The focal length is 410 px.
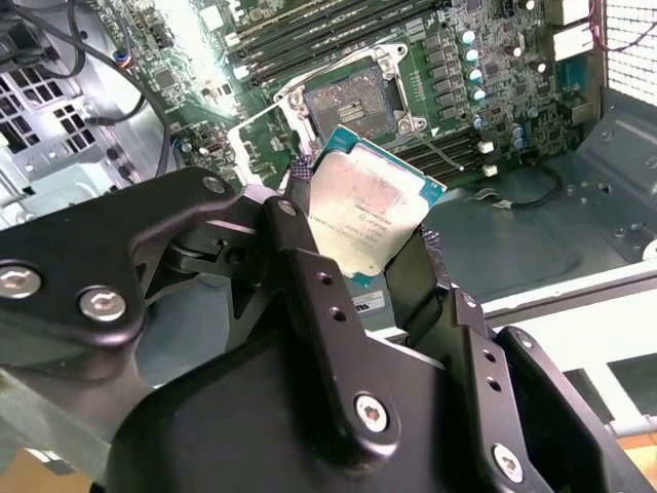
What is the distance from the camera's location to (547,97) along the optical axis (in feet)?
0.984

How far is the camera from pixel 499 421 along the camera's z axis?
74 millimetres

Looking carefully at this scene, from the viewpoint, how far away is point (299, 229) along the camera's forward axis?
4.09 inches

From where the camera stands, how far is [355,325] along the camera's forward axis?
79mm

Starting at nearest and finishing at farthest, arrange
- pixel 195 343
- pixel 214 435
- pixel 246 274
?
1. pixel 214 435
2. pixel 246 274
3. pixel 195 343

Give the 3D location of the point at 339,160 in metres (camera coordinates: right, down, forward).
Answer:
(0.004, -0.028, 0.134)

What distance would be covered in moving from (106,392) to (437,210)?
0.998 ft

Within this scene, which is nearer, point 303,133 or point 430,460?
point 430,460

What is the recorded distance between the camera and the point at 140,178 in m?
0.364

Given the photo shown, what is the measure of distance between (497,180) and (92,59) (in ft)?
1.087

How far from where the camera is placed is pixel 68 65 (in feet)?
1.029

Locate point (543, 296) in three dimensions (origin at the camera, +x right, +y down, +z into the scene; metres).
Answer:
(0.114, 0.027, 0.212)

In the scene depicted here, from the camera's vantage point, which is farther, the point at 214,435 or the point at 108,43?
the point at 108,43

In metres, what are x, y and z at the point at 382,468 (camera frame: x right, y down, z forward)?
(0.008, 0.034, 0.061)

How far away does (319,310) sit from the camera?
76 mm

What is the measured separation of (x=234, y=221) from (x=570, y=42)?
26.2cm

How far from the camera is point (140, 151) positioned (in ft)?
1.149

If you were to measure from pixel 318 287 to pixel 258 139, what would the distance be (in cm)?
26.5

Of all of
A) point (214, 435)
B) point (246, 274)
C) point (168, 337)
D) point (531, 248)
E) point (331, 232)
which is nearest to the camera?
point (214, 435)

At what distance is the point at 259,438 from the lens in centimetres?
5.8

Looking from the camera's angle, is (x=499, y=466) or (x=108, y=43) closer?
(x=499, y=466)

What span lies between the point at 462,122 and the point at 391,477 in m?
0.297

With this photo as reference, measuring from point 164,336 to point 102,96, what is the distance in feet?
0.657
